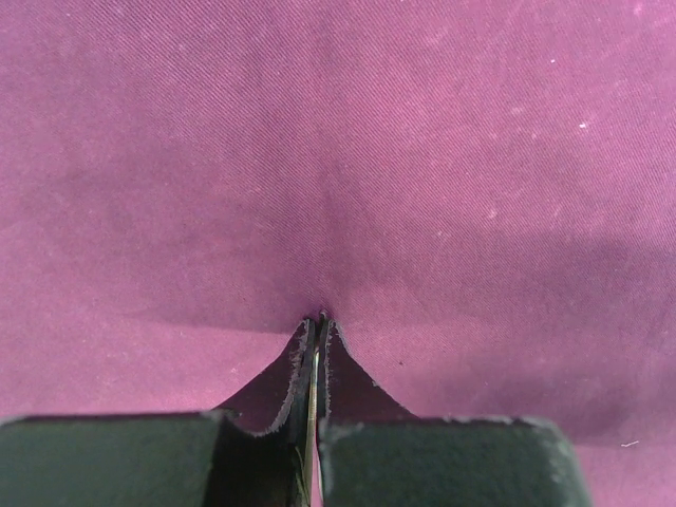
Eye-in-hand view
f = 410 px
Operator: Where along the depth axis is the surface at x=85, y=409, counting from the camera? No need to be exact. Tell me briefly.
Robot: 6 in from the camera.
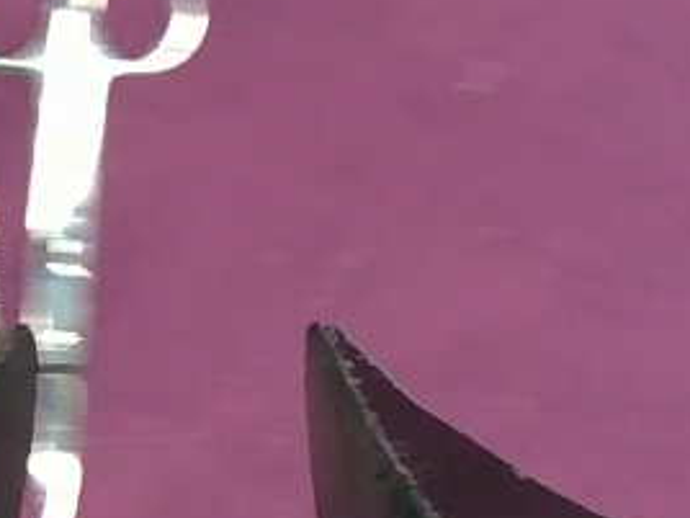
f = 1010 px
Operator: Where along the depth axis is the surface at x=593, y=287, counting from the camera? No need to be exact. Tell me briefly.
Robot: 12 in from the camera.
